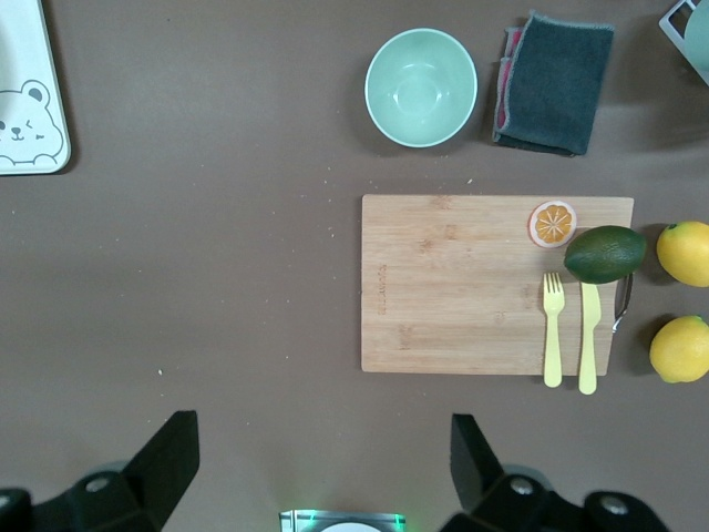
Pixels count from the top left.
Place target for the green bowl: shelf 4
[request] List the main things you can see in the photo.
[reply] Bowl, cloths, board, avocado, lemons, citrus slice, fork, knife, bear tray
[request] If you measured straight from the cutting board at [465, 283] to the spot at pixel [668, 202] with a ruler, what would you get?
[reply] Roughly 26.7 centimeters.
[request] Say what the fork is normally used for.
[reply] Picking up and eating food
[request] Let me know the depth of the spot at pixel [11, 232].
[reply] Roughly 57.5 centimeters.
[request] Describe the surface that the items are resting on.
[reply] A plain grey-brown tabletop
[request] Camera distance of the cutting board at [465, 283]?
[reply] Roughly 54.7 centimeters.
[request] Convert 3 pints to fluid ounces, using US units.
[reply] 3 US pints is 48 US fluid ounces.
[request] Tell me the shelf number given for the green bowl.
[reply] Shelf 4
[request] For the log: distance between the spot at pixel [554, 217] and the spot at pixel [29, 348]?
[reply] Roughly 74.1 centimeters.
